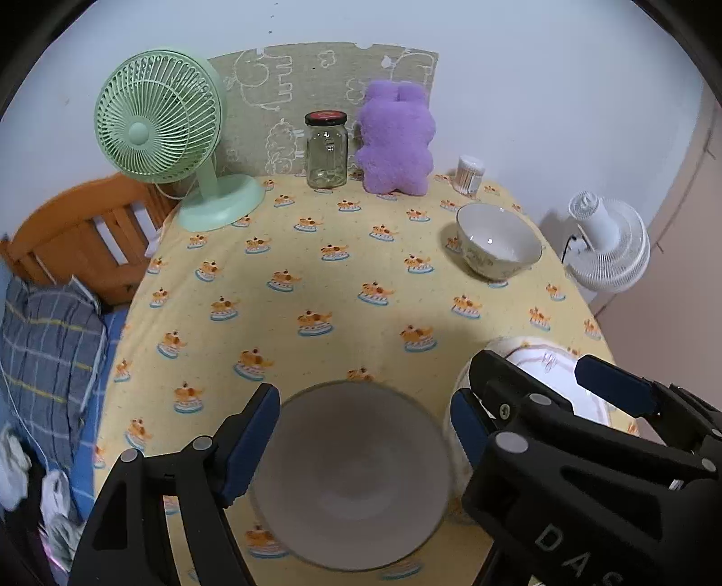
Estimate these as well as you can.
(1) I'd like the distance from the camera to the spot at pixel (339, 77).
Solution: It's 36.4 cm away.
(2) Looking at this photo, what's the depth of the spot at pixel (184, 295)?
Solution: Roughly 31.5 cm.
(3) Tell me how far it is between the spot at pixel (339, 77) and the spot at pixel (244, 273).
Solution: My estimate is 39.3 cm.
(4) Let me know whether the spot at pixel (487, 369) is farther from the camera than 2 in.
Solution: yes
